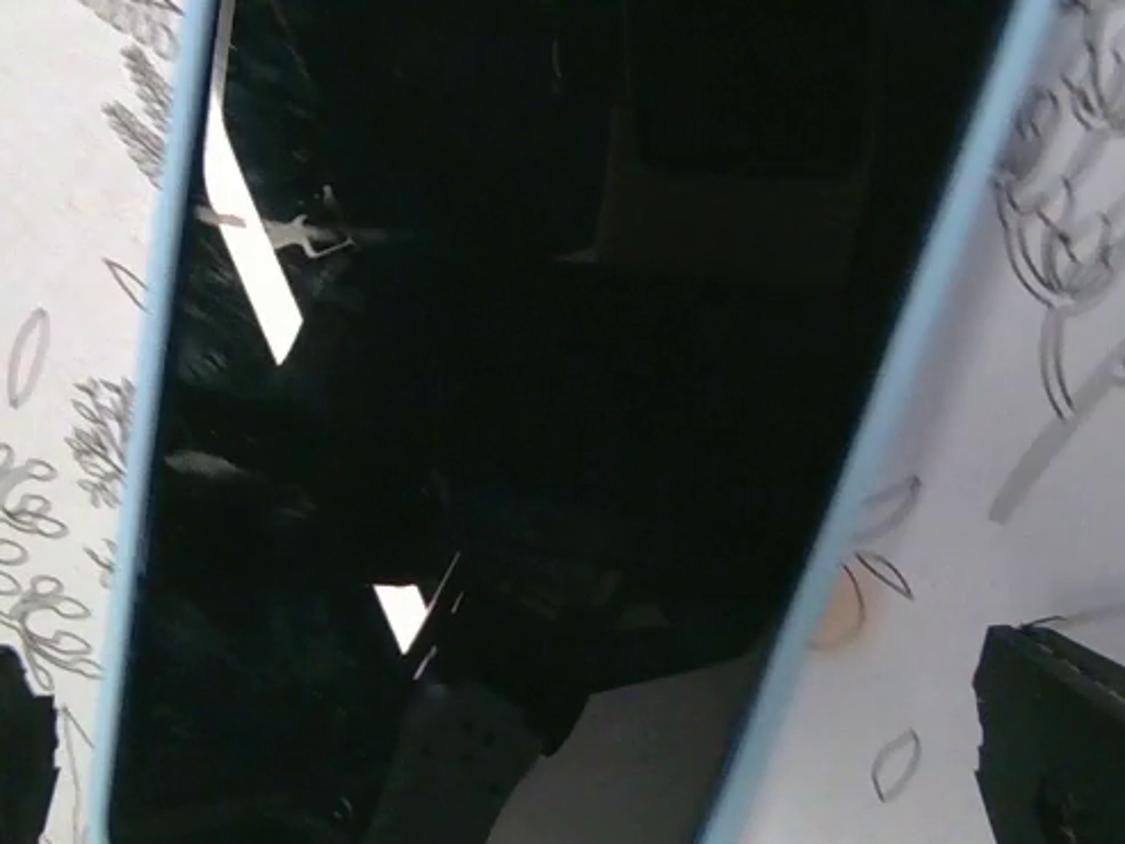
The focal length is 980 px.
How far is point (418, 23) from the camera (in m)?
0.102
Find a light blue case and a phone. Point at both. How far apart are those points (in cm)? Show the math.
Light blue case: at (772, 692), depth ≈ 11.6 cm
Phone: at (610, 35), depth ≈ 9.8 cm
Offset in the image plane ≈ 7.5 cm
Depth offset = 11.6 − 9.8 = 1.8 cm
Distance = √(offset in the image plane² + depth offset²) = √(7.5² + 1.8²) = 7.7 cm
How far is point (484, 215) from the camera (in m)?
0.106
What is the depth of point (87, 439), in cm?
12.3
